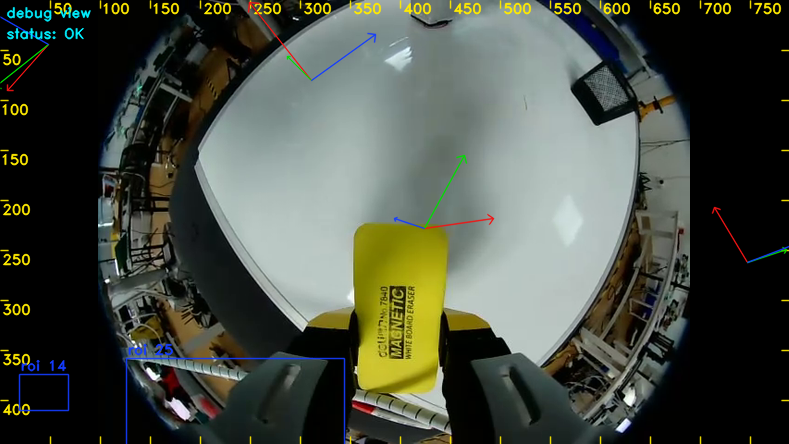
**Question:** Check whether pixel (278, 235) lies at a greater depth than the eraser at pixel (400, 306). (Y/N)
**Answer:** Y.

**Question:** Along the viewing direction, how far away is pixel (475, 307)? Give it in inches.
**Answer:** 6.4

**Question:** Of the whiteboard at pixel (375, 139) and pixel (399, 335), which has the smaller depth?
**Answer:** pixel (399, 335)

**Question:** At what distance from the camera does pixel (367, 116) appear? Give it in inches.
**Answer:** 6.1

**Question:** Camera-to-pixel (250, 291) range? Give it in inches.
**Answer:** 6.6

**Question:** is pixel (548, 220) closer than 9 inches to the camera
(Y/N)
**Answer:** Y.

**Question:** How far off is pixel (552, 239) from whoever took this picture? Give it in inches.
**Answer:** 6.2

